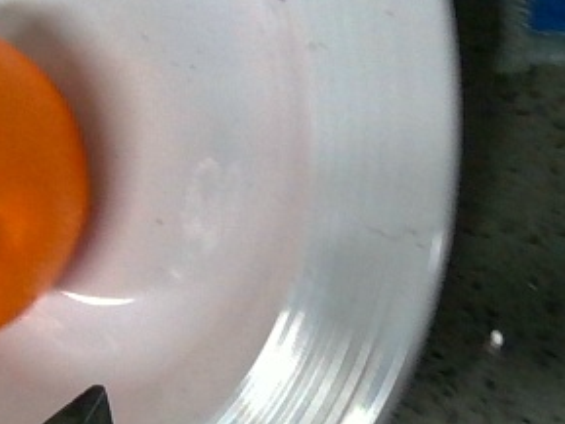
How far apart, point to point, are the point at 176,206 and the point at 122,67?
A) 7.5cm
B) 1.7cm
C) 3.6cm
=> C
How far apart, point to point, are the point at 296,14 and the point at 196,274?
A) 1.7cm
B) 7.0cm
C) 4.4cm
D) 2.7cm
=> B
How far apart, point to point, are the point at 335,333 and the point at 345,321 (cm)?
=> 0.3cm.
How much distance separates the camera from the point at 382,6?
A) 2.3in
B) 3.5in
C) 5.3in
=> C
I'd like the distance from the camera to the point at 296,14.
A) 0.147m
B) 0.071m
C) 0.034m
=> A
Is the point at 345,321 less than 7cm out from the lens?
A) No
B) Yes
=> A
